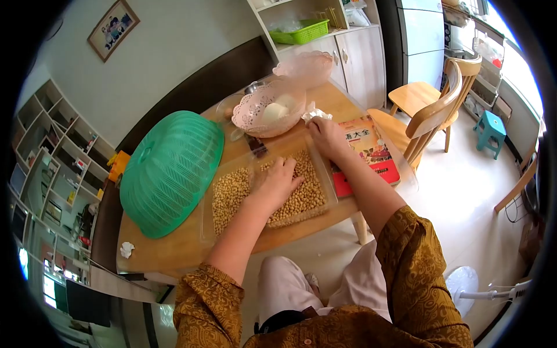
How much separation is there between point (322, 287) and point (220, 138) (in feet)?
2.970

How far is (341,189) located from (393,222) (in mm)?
141

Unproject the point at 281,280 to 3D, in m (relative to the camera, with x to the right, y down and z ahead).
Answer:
(0.010, 0.359, 0.535)

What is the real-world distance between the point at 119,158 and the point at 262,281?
1678 millimetres

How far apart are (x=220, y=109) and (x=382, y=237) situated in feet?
2.327

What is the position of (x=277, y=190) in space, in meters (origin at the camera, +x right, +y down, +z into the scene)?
(-0.003, 0.027, 0.332)

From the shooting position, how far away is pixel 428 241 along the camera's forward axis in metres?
0.195

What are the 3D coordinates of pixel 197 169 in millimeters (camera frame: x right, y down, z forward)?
(-253, -20, 511)

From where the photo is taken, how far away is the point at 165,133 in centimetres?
52.8

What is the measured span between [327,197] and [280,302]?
1.271 feet

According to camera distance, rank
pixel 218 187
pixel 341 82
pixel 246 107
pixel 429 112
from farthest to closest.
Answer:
pixel 341 82 > pixel 246 107 > pixel 218 187 > pixel 429 112

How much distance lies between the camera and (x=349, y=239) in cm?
92.5

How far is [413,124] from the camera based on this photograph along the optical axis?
259 mm

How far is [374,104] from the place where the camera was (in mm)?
1386

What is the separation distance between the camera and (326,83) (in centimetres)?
55.2

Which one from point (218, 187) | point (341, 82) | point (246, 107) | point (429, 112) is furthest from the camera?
point (341, 82)

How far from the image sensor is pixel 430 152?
2.938ft

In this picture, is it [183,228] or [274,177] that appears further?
[183,228]

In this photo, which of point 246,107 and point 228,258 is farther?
point 246,107

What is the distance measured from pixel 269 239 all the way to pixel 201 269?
16.0 cm

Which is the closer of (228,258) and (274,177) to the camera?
(228,258)

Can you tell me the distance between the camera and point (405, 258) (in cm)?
19.3

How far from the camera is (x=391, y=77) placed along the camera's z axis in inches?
42.99
